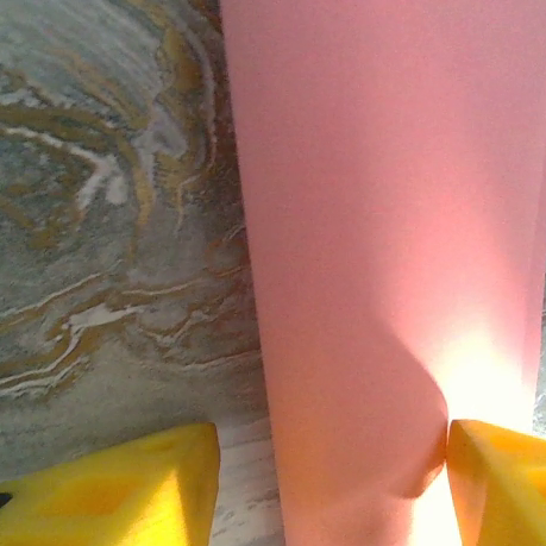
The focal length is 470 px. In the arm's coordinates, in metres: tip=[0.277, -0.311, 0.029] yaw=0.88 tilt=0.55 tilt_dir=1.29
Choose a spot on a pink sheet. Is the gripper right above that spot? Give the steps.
Pink sheet: at (396, 105)
Going straight down, the gripper lands at: (331, 447)
Gap right in the image ≈ 0.009 m
Gap up in the image ≈ 0.064 m
Image right, in the arm's axes = (cos(yaw), sin(yaw)) = (cos(0.88), sin(0.88)) = (0.637, 0.771)
Image up, in the arm's axes = (-sin(yaw), cos(yaw)) = (-0.771, 0.637)
Move = gap right × image right + gap up × image up = 0.009 × (0.637, 0.771) + 0.064 × (-0.771, 0.637) = (-0.044, 0.048) m
Target = tip + move = (0.277, -0.311) + (-0.044, 0.048) = (0.233, -0.263) m
Distance to move = √((-0.044)² + 0.048²) = 0.065 m
Lined up (within 0.02 m)? 0.065 ≥ 0.02, so no
